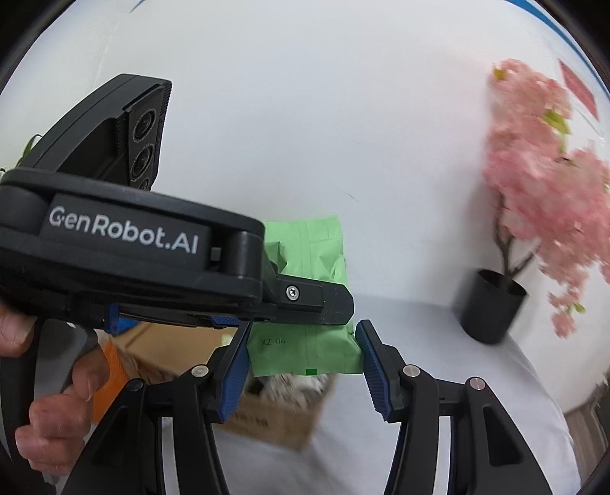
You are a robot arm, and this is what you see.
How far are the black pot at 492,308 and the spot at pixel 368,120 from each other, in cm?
37.8 cm
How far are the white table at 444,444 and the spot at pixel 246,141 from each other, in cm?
53.5 cm
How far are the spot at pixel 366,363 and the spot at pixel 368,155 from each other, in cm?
35.2 cm
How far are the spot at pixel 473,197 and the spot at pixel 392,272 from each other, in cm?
21.5 cm
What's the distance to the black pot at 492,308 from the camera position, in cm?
30.0 cm
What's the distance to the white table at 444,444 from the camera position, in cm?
15.9 cm
